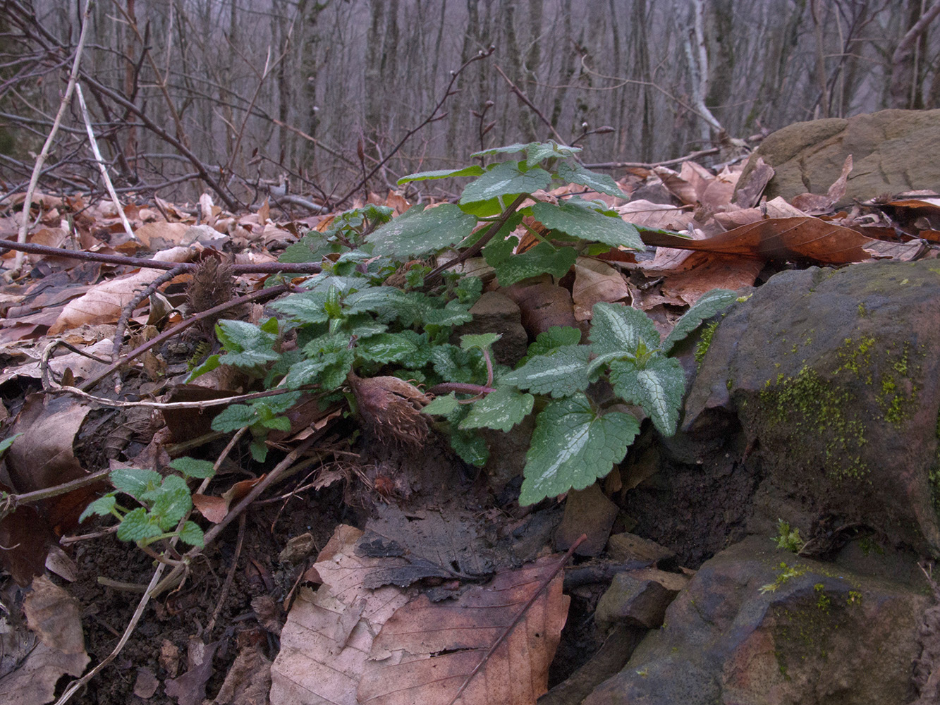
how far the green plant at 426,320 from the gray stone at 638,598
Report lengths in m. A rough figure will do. 0.13m.
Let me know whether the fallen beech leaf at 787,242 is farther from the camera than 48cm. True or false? False.
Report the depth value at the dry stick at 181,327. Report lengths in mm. 301mm.
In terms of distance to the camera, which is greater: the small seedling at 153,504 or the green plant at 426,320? The green plant.
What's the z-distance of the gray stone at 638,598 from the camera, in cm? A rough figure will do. 21cm.
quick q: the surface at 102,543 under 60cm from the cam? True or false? True.
